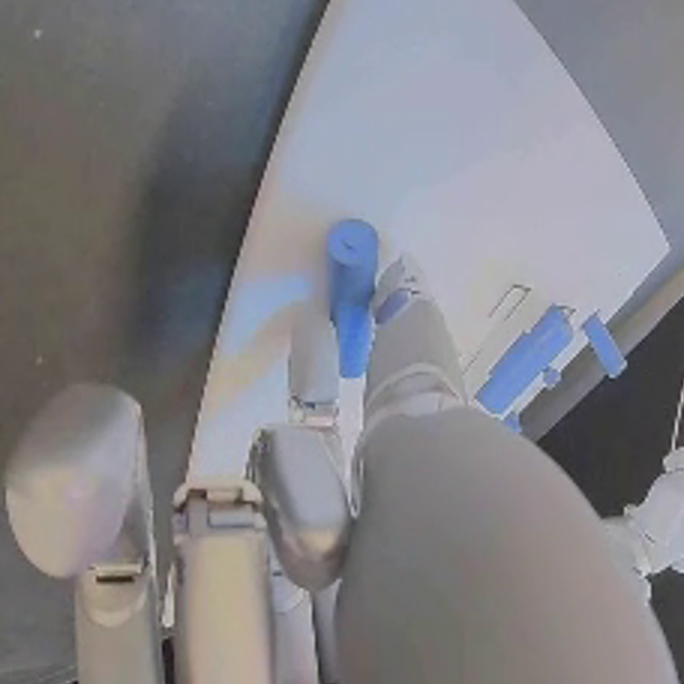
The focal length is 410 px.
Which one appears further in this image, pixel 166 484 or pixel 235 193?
pixel 166 484

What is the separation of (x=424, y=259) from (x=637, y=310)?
42.9cm

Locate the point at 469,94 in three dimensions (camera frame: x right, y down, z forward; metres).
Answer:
(0.032, -0.054, 0.099)

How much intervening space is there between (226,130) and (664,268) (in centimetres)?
45.3

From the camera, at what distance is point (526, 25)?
8.9cm

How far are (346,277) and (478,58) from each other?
57 mm

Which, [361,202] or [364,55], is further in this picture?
[361,202]

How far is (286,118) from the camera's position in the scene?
0.09 m

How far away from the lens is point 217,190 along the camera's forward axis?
9.0 centimetres

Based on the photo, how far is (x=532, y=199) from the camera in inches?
5.74

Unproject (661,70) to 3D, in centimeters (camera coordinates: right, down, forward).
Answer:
(12.5, -9.8, 12.4)

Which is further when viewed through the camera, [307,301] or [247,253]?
[307,301]

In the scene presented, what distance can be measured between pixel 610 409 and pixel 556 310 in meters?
0.70

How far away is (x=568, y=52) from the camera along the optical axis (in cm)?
10.2

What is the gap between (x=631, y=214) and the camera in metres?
0.20

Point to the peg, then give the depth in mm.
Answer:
(349, 289), 110 mm

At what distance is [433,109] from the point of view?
9.8cm

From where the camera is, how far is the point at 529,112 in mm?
112
